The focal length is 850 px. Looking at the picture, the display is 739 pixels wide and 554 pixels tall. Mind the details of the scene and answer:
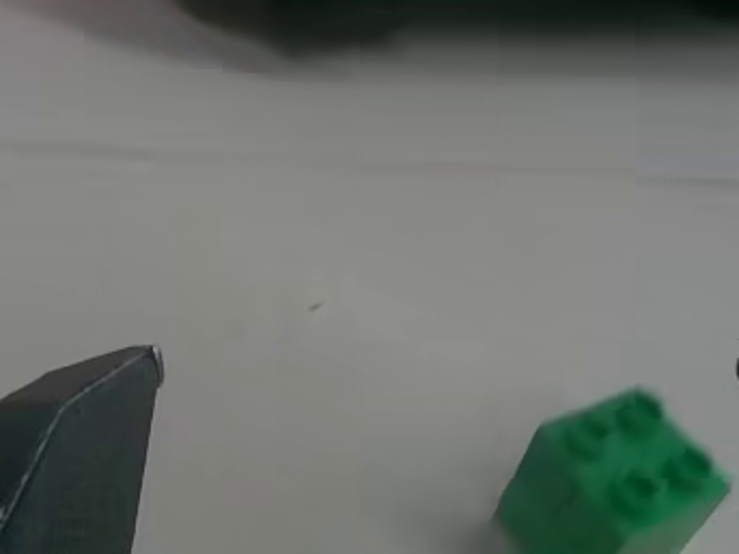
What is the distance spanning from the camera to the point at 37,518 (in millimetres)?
65

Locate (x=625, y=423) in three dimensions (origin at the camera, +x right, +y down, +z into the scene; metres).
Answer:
(0.051, 0.030, 0.170)

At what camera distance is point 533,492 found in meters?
0.171

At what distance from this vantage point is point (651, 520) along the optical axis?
0.153 meters

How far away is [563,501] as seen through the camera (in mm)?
163

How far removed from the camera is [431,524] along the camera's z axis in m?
0.180

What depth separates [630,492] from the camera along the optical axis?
0.513 ft

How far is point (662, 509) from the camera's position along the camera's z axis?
0.508 feet

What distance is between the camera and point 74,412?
7.4cm

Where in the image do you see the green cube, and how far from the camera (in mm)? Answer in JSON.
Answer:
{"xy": [612, 496], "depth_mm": 156}

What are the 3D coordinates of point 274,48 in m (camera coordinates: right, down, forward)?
(-0.037, -0.088, 0.330)
